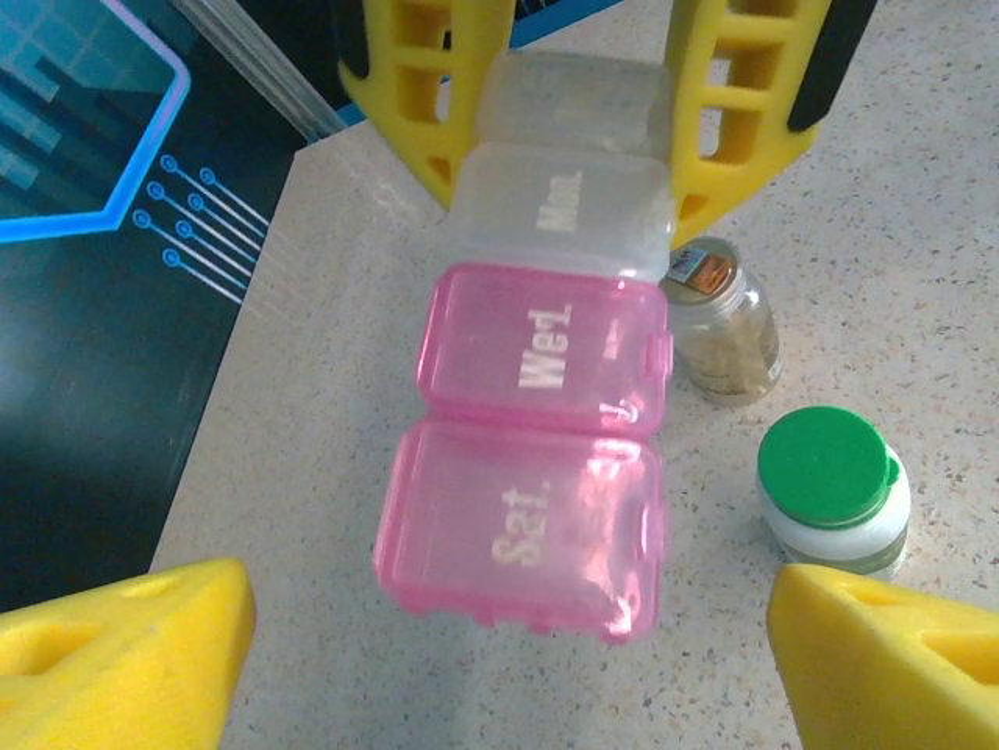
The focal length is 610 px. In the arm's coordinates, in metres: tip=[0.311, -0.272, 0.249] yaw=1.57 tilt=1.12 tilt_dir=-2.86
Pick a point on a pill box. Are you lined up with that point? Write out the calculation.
Pill box: at (533, 527)
Where the gripper would land if lowered vertically: (507, 597)
Offset right in the picture ≈ 0.010 m
Offset up in the picture ≈ 0.006 m
Picture right, in the arm's axes = (cos(yaw), sin(yaw)) = (cos(1.57), sin(1.57)) = (0.001, 1.000)
Picture up, in the arm's axes = (-sin(yaw), cos(yaw)) = (-1.000, 0.001)
Move = offset right × picture right + offset up × picture up = 0.010 × (0.001, 1.000) + 0.006 × (-1.000, 0.001) = (-0.006, 0.010) m
Target = tip + move = (0.311, -0.272) + (-0.006, 0.010) = (0.305, -0.262) m
Distance to move = √((-0.006)² + 0.010²) = 0.012 m
Lined up (within 0.02 m)? 0.012 < 0.02, so yes
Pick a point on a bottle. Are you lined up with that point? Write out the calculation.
Bottle: at (834, 483)
Where the gripper would land if lowered vertically: (507, 597)
Offset right in the picture ≈ 0.048 m
Offset up in the picture ≈ 0.055 m
Picture right, in the arm's axes = (cos(yaw), sin(yaw)) = (cos(1.57), sin(1.57)) = (0.001, 1.000)
Picture up, in the arm's axes = (-sin(yaw), cos(yaw)) = (-1.000, 0.001)
Move = offset right × picture right + offset up × picture up = 0.048 × (0.001, 1.000) + 0.055 × (-1.000, 0.001) = (-0.055, 0.048) m
Target = tip + move = (0.311, -0.272) + (-0.055, 0.048) = (0.256, -0.224) m
Distance to move = √((-0.055)² + 0.048²) = 0.073 m
Lined up (within 0.02 m)? 0.073 ≥ 0.02, so no
